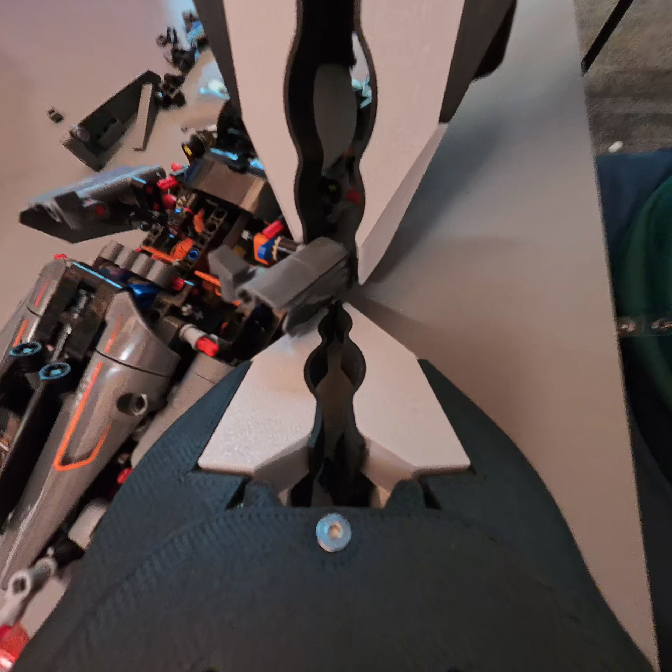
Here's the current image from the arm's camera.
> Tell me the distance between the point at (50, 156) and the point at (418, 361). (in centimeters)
29.7
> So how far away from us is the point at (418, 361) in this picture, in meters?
0.095
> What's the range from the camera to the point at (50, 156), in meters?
0.207
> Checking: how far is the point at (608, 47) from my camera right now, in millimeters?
1060
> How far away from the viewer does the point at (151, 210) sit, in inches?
5.4
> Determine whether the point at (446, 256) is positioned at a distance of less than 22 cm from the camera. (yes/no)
Yes
